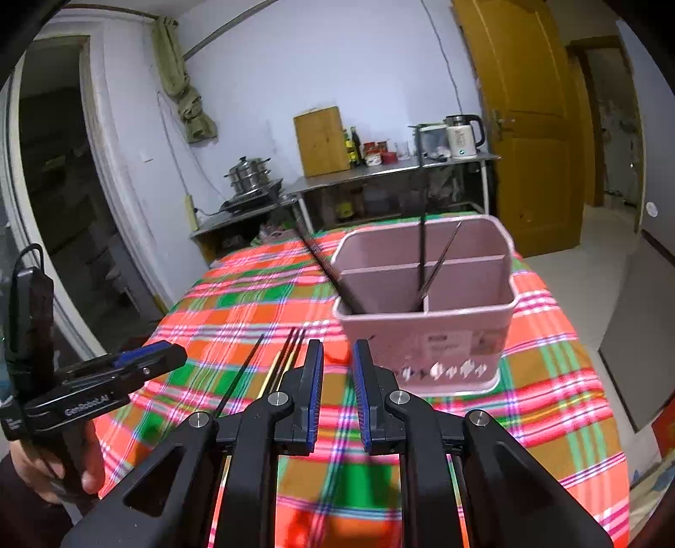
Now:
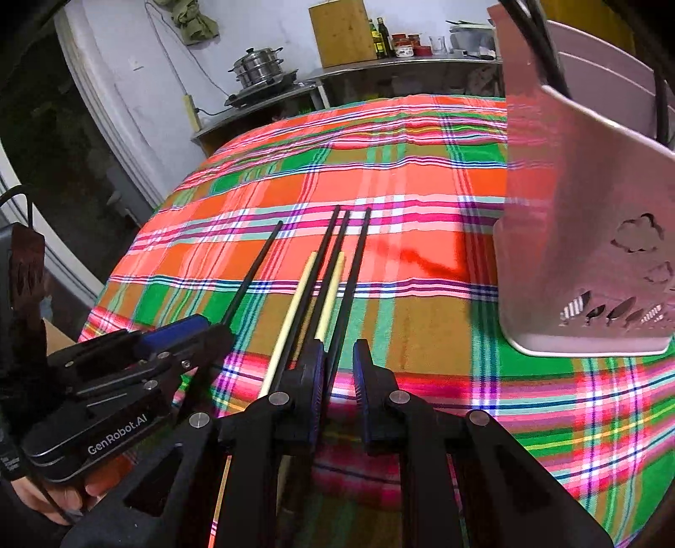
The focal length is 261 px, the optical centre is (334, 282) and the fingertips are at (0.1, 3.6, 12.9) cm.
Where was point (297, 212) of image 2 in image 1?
[272, 328]
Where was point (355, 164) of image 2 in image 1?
[307, 299]
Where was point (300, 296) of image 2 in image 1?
[271, 375]
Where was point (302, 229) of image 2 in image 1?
[275, 338]
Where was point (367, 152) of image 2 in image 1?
[315, 289]
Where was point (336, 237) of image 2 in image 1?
[297, 345]
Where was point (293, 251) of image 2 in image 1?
[269, 351]
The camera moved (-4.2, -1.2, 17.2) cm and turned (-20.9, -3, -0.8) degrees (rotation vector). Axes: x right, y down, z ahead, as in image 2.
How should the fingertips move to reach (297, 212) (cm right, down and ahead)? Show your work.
Same point in image 1: (272, 328)
Lens distortion: too large to triangulate
Depth ≈ 21.6 cm
Right of the camera ≈ -3.2 cm
Down from the camera ≈ -6.0 cm
Offset = (right, down, depth) - fingertips = (-3.2, -6.0, 21.6) - (0.1, 3.6, 12.9) = (-3.3, -9.6, 8.7) cm
If I closed now, would that point be between the fingertips? no
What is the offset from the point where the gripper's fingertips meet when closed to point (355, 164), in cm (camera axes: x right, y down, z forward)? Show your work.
Same point in image 1: (307, 299)
Lens distortion: too large to triangulate
Depth ≈ 23.4 cm
Right of the camera ≈ 2.0 cm
Down from the camera ≈ -11.5 cm
Offset = (right, down, depth) - fingertips = (2.0, -11.5, 23.4) - (0.1, 3.6, 12.9) = (1.9, -15.1, 10.5) cm
If I closed now, would that point be between the fingertips? no
